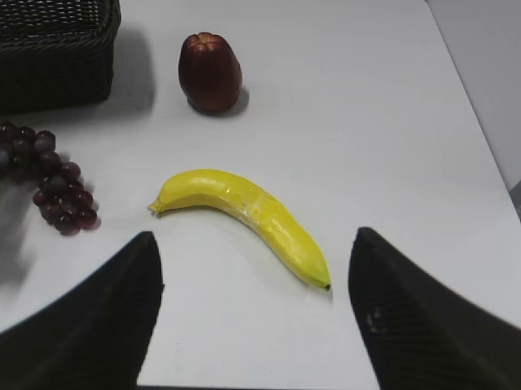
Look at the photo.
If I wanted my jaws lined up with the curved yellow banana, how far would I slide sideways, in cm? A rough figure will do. left: 1
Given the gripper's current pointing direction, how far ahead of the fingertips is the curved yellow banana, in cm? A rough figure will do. 21
